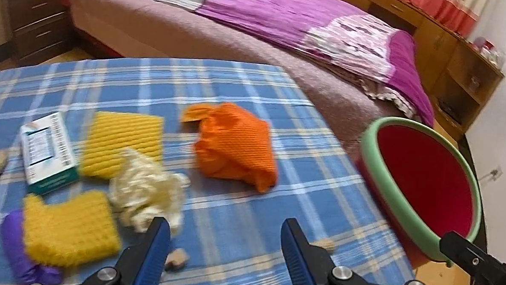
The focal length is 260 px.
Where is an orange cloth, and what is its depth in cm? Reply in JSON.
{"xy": [232, 148], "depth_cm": 22.8}
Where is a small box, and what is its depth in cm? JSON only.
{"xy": [51, 167], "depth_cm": 19.4}
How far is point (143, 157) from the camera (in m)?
0.20
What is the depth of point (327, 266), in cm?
8.1
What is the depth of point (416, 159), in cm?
39.2
